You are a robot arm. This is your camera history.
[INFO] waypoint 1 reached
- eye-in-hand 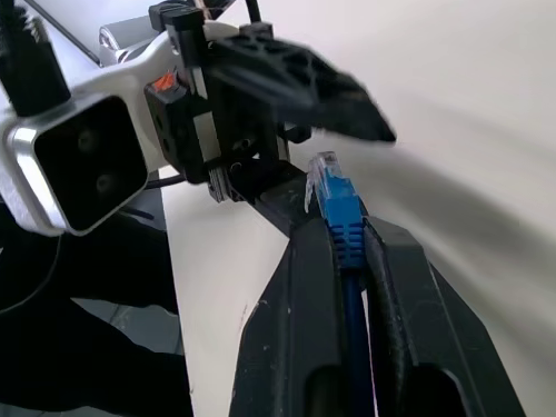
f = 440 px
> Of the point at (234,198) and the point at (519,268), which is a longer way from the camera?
The point at (234,198)
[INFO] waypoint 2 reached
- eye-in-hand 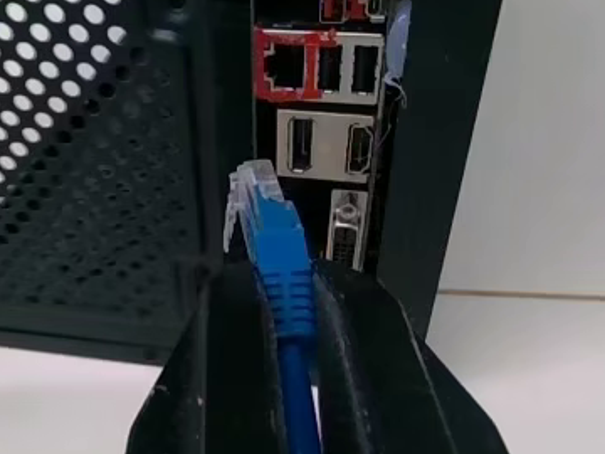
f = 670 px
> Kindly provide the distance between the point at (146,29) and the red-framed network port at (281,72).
0.036 meters
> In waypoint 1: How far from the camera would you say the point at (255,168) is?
0.189 meters
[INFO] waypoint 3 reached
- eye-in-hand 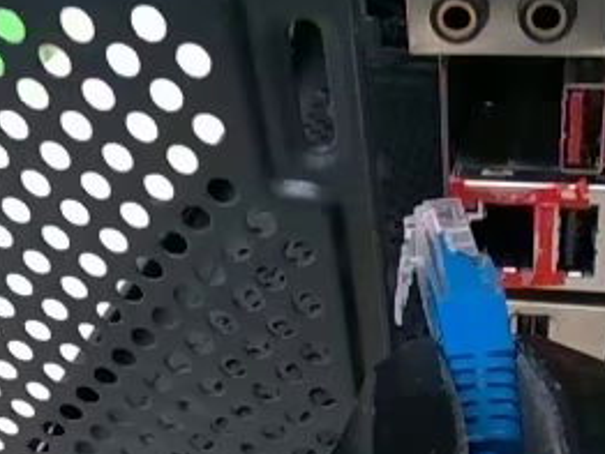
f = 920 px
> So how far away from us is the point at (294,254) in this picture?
0.147 meters
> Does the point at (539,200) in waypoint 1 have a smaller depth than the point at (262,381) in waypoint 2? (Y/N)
N
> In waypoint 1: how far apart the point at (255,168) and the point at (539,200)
0.115 meters
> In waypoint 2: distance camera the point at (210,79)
0.173 meters
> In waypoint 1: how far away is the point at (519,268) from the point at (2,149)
0.185 meters
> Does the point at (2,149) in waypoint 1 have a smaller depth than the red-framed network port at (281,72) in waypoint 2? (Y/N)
Y
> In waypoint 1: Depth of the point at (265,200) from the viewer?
0.170 meters
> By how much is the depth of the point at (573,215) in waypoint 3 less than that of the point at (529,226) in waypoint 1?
0.026 meters
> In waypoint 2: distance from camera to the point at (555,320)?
0.262 meters
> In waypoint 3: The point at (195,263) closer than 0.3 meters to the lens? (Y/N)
Y
